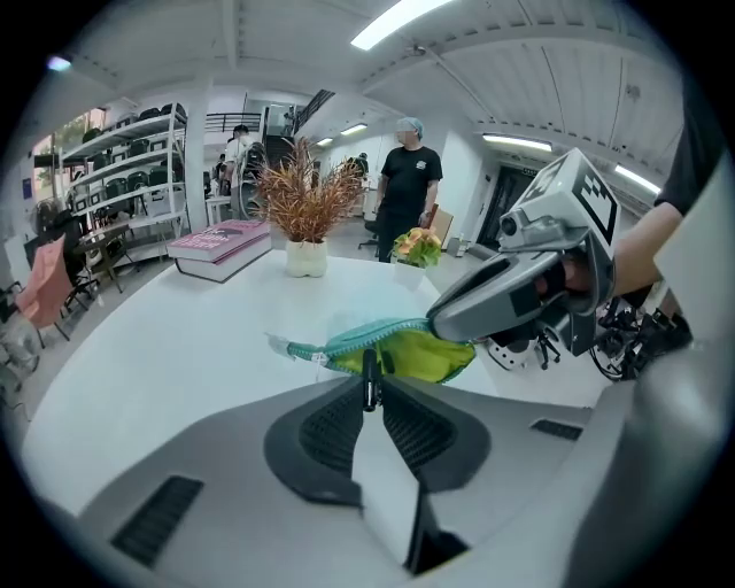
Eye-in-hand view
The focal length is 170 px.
What's the 3D distance the pouch seen at (343, 341) to the pink book seen at (219, 248) in centimeters? Answer in JSON.
Answer: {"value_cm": 33.6}
Distance from camera: which is greater, pixel (459, 261) or pixel (447, 153)? Answer in JSON.
Answer: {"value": "pixel (459, 261)"}
Please report the distance between the lens and the pink book seen at (219, 248). (Unit: centimeters) Answer in JSON.
Answer: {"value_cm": 27.5}
What's the distance to the pouch seen at (343, 341) from the camera position in centimeters? Answer in JSON.
Answer: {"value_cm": 12.4}
Which has more distance from the camera: pixel (287, 187) or pixel (493, 349)? Answer in JSON.
Answer: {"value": "pixel (493, 349)"}
i need the depth for pixel (254, 268)
(Unit: centimeters) Answer in JSON.
Answer: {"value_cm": 36.3}
